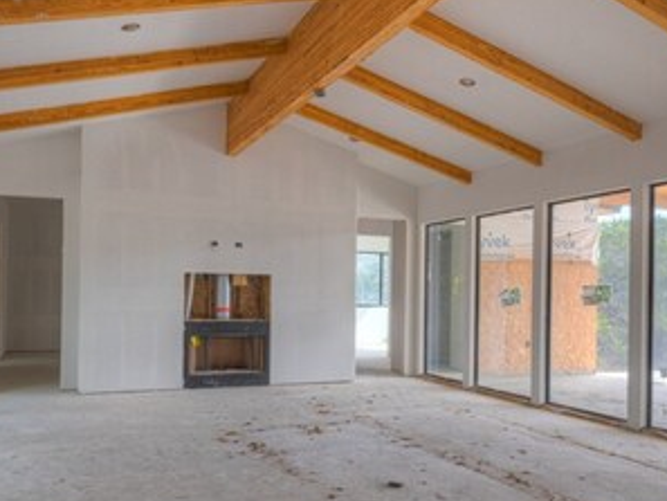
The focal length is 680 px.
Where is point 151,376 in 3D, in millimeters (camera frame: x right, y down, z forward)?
(-2259, 1562, 8180)

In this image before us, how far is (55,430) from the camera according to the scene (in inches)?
231

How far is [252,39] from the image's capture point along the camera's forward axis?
640 centimetres

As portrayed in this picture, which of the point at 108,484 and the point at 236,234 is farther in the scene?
the point at 236,234

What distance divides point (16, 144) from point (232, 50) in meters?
3.37

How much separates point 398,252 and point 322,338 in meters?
2.16

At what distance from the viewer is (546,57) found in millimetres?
5919

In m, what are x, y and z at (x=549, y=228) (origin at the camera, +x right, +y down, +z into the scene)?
(2.42, -0.24, 7.80)

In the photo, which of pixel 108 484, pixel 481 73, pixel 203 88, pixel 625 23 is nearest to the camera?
pixel 108 484

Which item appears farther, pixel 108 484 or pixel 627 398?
pixel 627 398

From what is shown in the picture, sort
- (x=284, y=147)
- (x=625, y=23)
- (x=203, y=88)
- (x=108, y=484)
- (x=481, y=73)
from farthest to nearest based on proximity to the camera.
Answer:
(x=284, y=147) > (x=203, y=88) > (x=481, y=73) > (x=625, y=23) > (x=108, y=484)

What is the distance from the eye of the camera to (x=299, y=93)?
617 cm

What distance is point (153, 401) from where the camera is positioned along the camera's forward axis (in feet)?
24.5

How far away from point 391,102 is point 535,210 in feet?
6.80

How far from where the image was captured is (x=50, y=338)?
41.4ft

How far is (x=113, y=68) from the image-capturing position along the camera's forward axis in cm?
603

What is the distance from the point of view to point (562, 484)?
4.61 meters

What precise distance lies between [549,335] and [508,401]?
992 mm

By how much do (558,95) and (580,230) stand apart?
6.95 ft

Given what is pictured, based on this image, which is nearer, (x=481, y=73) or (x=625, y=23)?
(x=625, y=23)

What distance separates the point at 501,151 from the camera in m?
7.98

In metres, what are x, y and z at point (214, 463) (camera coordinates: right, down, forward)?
(-0.89, 1.59, 4.90)

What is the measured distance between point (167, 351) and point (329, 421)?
8.76 ft
